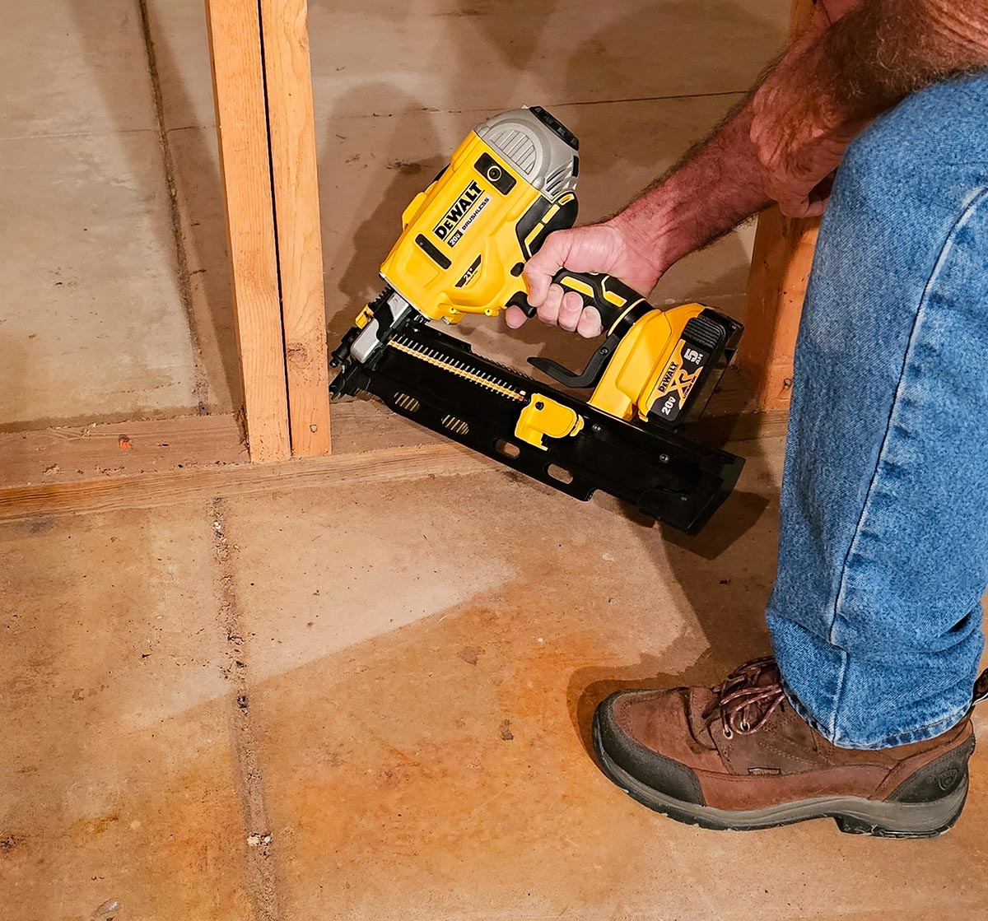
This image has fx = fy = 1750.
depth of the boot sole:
1.33 meters.
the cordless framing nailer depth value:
1.60 meters.
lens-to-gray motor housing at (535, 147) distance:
1.48 meters.
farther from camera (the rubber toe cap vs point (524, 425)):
Point (524, 425).
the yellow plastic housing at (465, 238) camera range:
1.51 meters.
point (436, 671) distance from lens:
1.45 meters.
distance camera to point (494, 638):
1.48 meters.
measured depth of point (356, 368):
1.62 meters.
